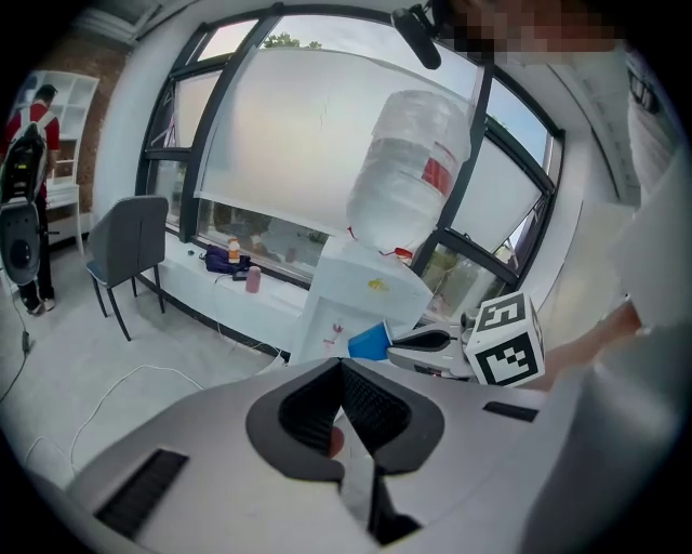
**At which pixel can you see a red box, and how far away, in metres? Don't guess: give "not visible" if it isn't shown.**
not visible

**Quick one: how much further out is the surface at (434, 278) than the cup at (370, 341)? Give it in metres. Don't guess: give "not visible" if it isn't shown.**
0.929 m.

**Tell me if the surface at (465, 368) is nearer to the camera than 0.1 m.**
No.

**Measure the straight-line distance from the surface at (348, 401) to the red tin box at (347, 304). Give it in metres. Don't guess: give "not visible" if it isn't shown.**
not visible

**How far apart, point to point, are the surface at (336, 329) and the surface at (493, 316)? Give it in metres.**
0.325 m.

